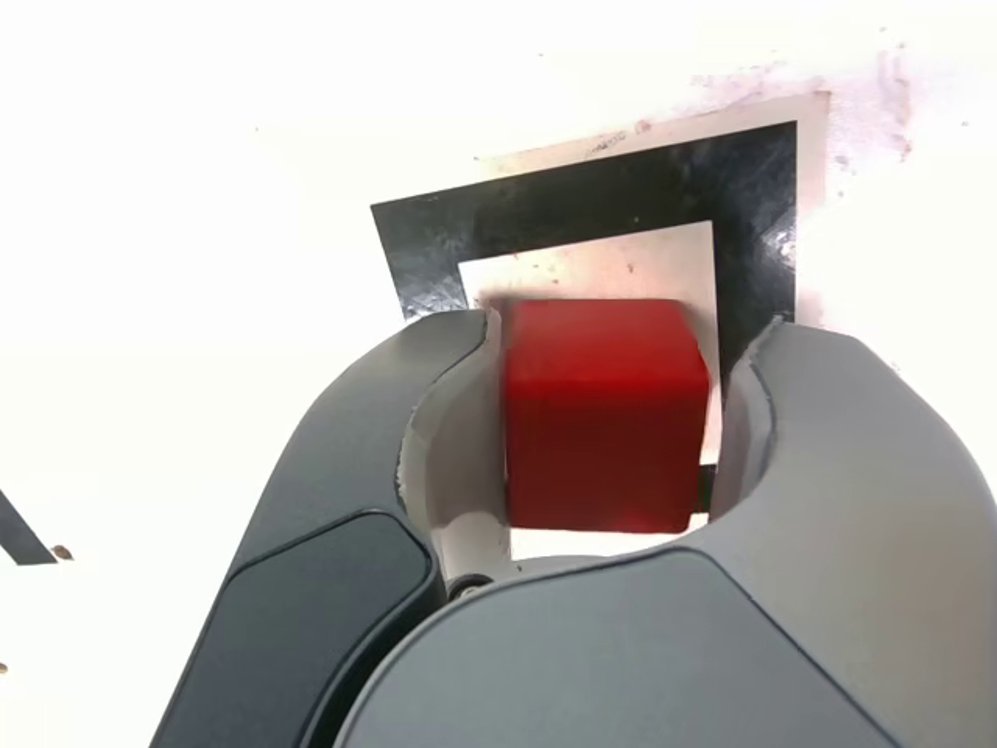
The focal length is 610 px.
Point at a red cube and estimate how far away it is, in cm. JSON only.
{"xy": [603, 377], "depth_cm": 11.4}
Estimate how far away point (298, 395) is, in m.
0.179
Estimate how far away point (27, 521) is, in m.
0.226
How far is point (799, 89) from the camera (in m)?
0.124
